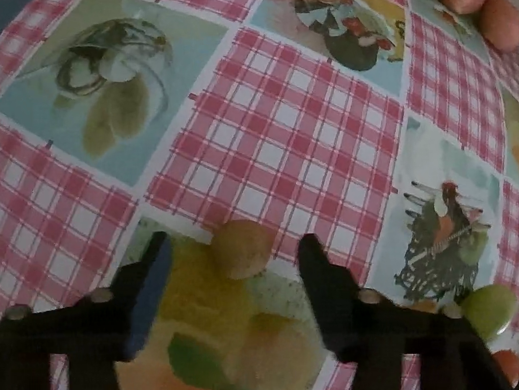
Planning a pinch grasp: is the small brown fruit narrower than the 1 cm finger gap?
A) No
B) Yes
A
How far does the camera sit from the worktop?
A) 22 cm
B) 11 cm
C) 16 cm
D) 32 cm
C
